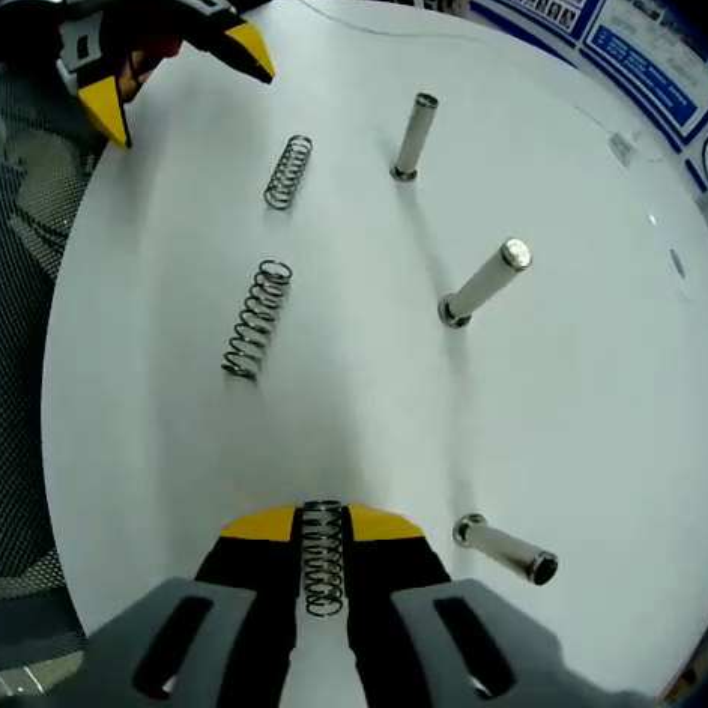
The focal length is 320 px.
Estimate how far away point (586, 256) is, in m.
0.161
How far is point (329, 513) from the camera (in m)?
0.116
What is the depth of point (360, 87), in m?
0.192
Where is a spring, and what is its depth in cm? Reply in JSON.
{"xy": [272, 280], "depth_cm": 14.0}
